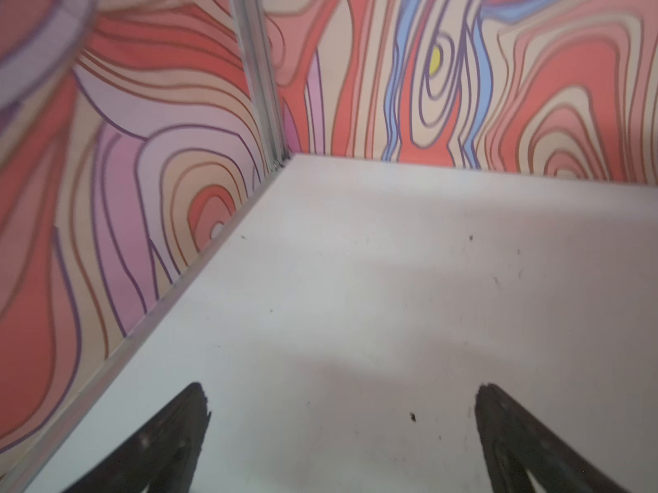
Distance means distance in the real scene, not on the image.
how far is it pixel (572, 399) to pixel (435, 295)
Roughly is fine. 117 mm
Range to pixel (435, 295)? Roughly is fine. 265 mm
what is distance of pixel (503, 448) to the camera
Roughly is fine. 79 mm
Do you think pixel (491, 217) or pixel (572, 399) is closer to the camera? pixel (572, 399)
